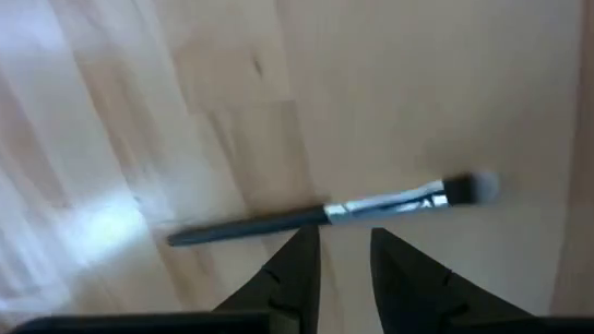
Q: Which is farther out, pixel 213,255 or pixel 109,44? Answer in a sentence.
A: As for pixel 213,255 and pixel 109,44, the farther away is pixel 213,255.
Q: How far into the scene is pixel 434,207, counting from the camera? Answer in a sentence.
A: Pixel 434,207 lies at roughly 0.117 m from the camera.
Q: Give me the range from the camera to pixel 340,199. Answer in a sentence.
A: From the viewpoint of this photo, pixel 340,199 is 0.129 m away.
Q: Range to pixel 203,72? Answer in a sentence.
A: In camera coordinates, pixel 203,72 has a depth of 0.128 m.
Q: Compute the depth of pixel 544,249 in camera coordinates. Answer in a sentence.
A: The range from the camera to pixel 544,249 is 0.109 m.
